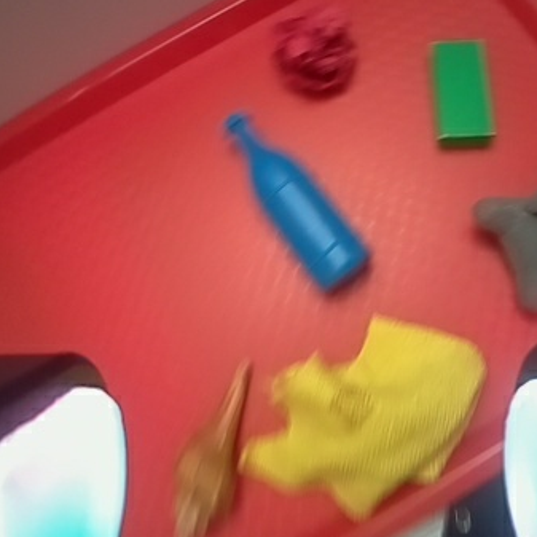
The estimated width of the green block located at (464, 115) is 3.1 cm.
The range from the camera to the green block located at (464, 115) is 29.0 cm.
